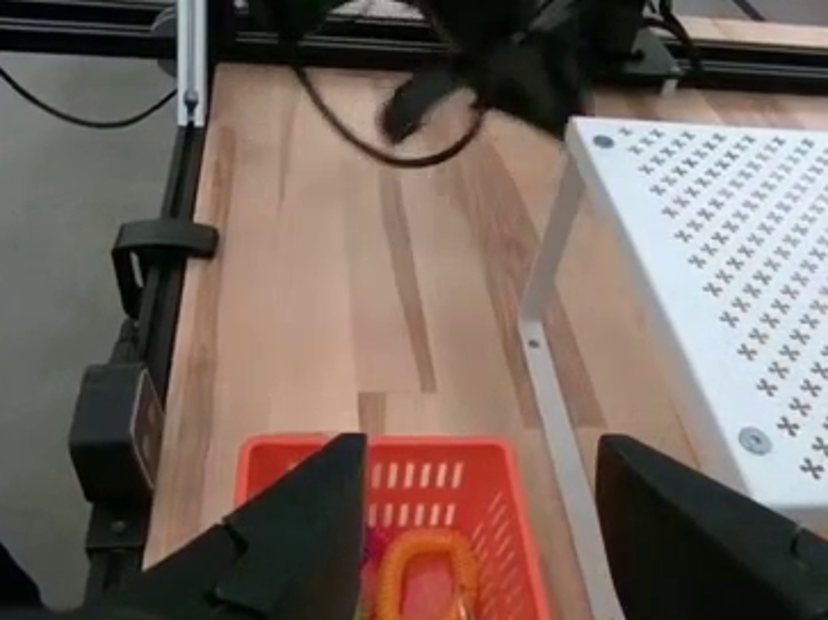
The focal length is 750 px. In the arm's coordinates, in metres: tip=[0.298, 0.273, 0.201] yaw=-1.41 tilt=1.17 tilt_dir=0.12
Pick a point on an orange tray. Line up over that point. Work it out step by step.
Orange tray: at (448, 584)
Going straight down, the gripper lands: below the image
Error right in the image ≈ 0.021 m
Error up in the image ≈ 0.089 m
Image right, in the arm's axes = (cos(yaw), sin(yaw)) = (cos(-1.41), sin(-1.41)) = (0.160, -0.987)
Image up, in the arm's axes = (-sin(yaw), cos(yaw)) = (0.987, 0.160)
Move = error right × image right + error up × image up = 0.021 × (0.160, -0.987) + 0.089 × (0.987, 0.160) = (0.091, -0.006) m
New position = tip + move = (0.298, 0.273) + (0.091, -0.006) = (0.389, 0.267) m
Length of the move = √(0.091² + (-0.006)²) = 0.091 m
Lined up before the move (within 0.02 m)? 0.091 ≥ 0.02, so no
